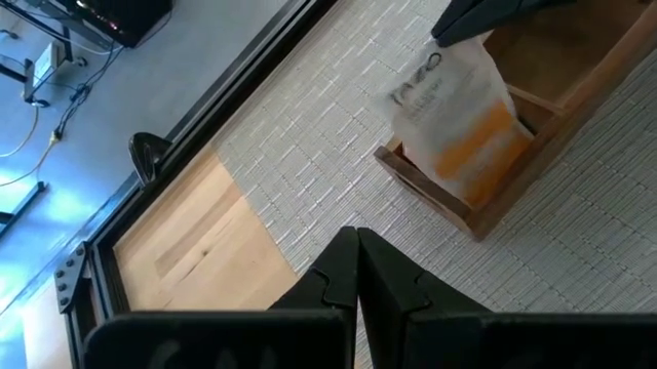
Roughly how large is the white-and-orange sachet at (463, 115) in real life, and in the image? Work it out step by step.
Physical size ≈ 6.5 cm
Endpoints: (416, 166), (501, 76)
Size in pixels = √((501 − 416)² + (166 − 76)²) = 124 px
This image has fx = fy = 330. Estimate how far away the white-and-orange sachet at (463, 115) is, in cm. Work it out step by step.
Depth = focal length × physical size ÷ size in pixels = 330 × 6.5 ÷ 124 = 17.3 cm
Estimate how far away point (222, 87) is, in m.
0.371
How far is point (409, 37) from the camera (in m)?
0.299
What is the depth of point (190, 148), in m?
0.380
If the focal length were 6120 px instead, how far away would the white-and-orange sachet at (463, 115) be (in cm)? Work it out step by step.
Depth = focal length × physical size ÷ size in pixels = 6120 × 6.5 ÷ 124 = 320.8 cm
